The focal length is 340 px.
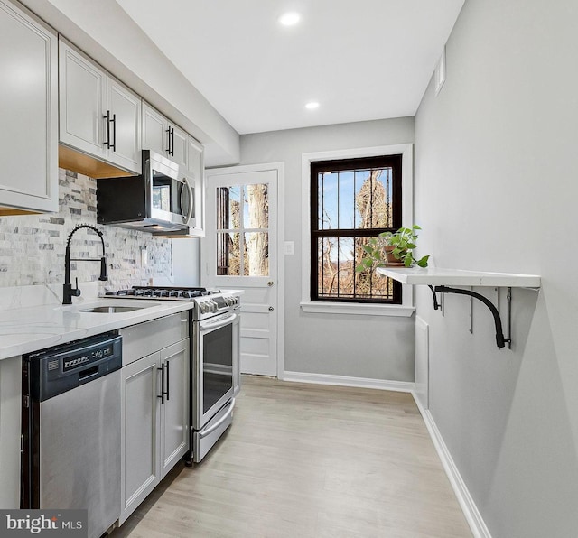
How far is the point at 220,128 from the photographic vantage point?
3150 mm

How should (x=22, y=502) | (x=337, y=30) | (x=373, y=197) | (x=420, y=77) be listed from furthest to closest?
(x=373, y=197)
(x=420, y=77)
(x=337, y=30)
(x=22, y=502)

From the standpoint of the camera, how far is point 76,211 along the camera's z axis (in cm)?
215

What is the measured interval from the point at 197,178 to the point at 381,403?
251 centimetres

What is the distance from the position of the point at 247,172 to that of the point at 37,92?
88.6 inches

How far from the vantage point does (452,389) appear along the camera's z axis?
6.61ft

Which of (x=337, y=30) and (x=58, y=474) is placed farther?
(x=337, y=30)

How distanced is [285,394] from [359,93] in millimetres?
2680

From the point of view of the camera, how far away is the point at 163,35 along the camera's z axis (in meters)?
2.04

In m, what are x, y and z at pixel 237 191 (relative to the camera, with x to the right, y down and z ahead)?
(-0.56, -0.84, 3.72)

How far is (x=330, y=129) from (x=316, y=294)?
1.67 metres

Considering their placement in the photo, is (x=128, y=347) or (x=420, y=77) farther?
(x=420, y=77)

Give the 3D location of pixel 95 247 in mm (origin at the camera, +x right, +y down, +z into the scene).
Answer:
(-1305, -143, 2314)

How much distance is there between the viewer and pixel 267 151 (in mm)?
3588

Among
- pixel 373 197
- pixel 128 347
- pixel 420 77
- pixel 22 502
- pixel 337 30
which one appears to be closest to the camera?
pixel 22 502

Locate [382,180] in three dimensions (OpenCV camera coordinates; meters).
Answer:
(0.93, -0.87, 3.41)

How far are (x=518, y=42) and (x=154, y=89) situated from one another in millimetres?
1911

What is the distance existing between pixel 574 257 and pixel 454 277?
35cm

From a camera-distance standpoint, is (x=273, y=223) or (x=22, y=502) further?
(x=273, y=223)

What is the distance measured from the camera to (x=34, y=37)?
147cm

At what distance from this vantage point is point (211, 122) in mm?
2959

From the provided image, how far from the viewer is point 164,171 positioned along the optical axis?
236 cm

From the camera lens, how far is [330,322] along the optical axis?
3.44m
